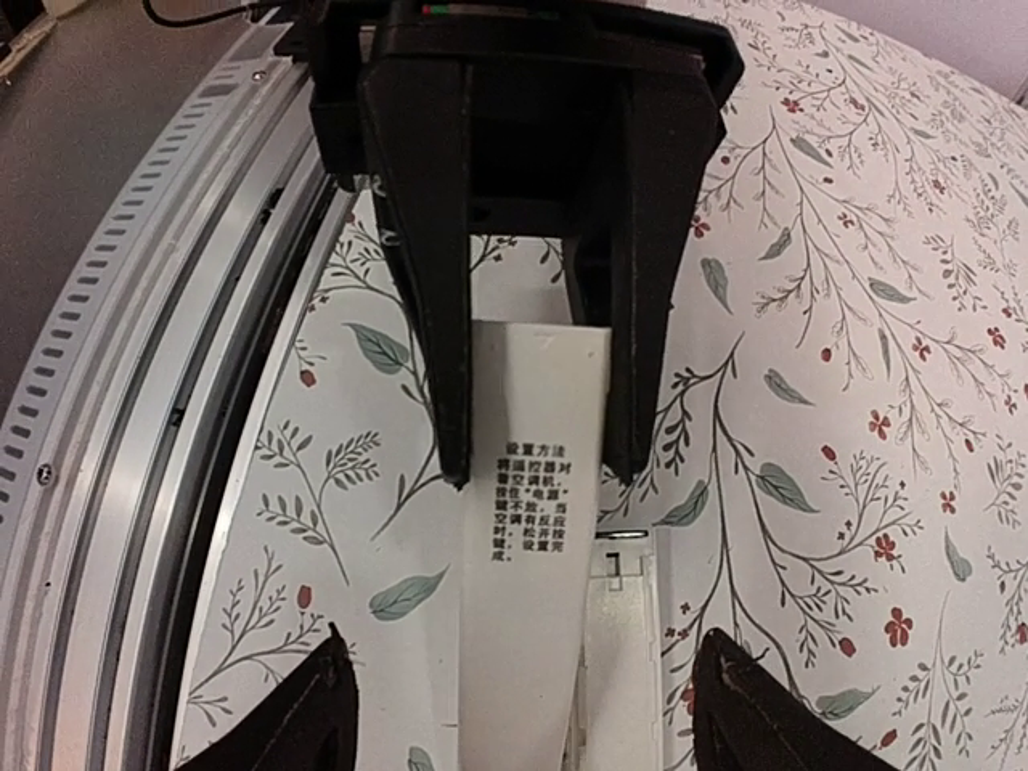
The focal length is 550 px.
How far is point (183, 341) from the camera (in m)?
0.218
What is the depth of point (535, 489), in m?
0.106
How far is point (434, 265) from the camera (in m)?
0.089
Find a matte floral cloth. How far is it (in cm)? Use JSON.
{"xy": [832, 477], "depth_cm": 20.5}
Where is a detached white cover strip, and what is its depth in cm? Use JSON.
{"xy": [530, 497], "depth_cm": 10.7}
